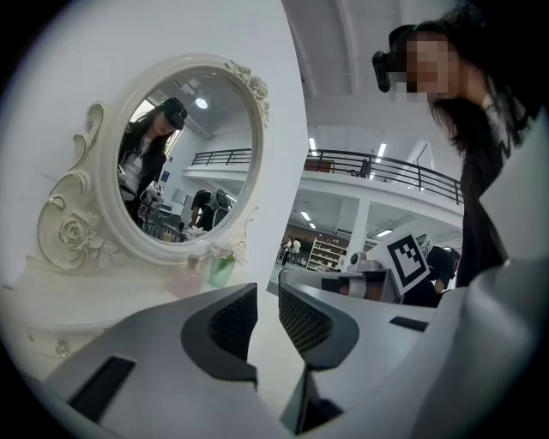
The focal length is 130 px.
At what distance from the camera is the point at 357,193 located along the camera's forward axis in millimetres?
2510

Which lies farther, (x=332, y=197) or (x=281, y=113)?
(x=332, y=197)

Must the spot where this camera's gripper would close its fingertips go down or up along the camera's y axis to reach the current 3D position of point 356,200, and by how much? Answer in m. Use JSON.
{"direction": "up", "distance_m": 0.475}

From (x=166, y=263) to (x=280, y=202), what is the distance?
70.6 centimetres

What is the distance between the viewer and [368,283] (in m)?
0.122

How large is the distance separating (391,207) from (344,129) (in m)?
3.255

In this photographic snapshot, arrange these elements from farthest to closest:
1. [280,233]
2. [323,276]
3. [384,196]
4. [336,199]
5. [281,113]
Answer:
[336,199] → [384,196] → [280,233] → [281,113] → [323,276]

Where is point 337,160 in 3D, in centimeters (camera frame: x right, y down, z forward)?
(178.9, -162.8, 320.9)

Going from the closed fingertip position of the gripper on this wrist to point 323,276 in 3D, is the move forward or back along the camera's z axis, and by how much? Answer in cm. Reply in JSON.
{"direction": "forward", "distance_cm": 2.1}

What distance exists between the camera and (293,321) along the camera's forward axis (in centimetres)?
8.3

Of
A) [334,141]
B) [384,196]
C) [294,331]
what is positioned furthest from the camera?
[334,141]

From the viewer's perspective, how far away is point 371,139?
3.549 meters

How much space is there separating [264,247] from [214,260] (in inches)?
17.15

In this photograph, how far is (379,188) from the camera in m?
2.287

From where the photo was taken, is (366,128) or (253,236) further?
(366,128)

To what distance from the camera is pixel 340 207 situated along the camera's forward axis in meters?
3.379

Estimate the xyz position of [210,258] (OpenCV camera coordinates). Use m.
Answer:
(-0.199, 0.126, 0.377)

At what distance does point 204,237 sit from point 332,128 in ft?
17.441

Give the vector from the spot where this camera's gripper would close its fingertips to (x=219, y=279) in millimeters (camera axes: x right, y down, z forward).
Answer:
(-183, 144, 266)

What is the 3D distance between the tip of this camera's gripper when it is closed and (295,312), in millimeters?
33

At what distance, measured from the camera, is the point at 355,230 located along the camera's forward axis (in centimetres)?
229.3

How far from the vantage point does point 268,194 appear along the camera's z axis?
657 millimetres

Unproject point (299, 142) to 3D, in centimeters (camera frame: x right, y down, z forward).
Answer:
(21.3, -61.7, 94.3)

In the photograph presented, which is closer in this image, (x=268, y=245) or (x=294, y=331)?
(x=294, y=331)

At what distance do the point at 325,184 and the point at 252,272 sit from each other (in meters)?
2.791

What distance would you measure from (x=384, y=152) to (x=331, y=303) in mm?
6179

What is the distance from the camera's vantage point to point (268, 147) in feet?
1.787
